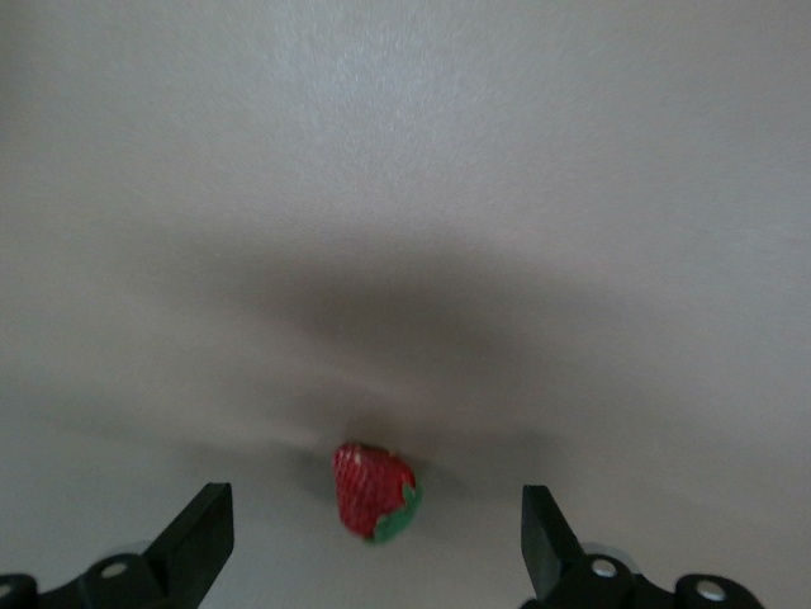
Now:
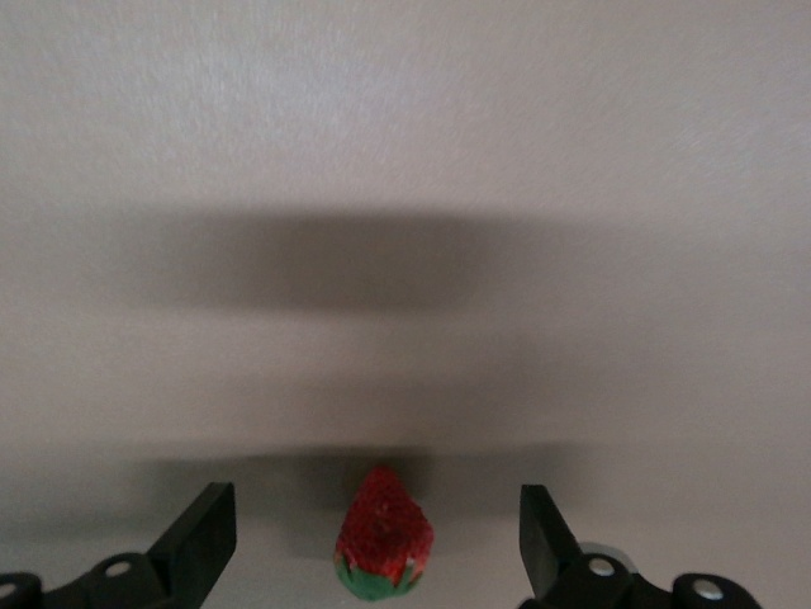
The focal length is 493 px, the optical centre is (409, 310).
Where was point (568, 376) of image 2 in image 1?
[670, 349]
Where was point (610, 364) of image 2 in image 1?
[709, 351]
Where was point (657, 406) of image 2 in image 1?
[737, 405]
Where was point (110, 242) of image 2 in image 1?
[338, 98]
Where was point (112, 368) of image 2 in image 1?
[294, 207]
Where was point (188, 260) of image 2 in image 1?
[393, 134]
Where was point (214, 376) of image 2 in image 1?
[375, 243]
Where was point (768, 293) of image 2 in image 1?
out of view
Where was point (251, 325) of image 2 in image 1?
[423, 208]
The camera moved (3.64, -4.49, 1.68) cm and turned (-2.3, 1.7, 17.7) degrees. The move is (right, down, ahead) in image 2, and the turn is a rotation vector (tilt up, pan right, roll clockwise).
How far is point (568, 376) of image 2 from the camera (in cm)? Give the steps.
Same point in image 1: (670, 349)
Lens distortion: small
Corrected for the turn = (670, 349) rotated by (2.3, -1.7, -17.7) degrees = (648, 251)
Shift in y = 251 − 376 = -125 px
Pixels from centre = 251 − 310 = -59 px
Depth = (focal length × move down − pixels from centre × move ahead) ÷ shift = (493 × (-4.49) − (-59) × 1.68) ÷ (-125) = (-2213.57 − (-99.12)) ÷ (-125) = -2114.45 ÷ (-125) = 16.9 cm
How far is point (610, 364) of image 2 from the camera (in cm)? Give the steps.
Same point in image 1: (709, 351)
Lens distortion: small
Corrected for the turn = (709, 351) rotated by (2.3, -1.7, -17.7) degrees = (685, 242)
Shift in y = 242 − 364 = -122 px
Pixels from centre = 242 − 310 = -68 px
Depth = (focal length × move down − pixels from centre × move ahead) ÷ shift = (493 × (-4.49) − (-68) × 1.68) ÷ (-122) = (-2213.57 − (-114.24)) ÷ (-122) = -2099.33 ÷ (-122) = 17.2 cm
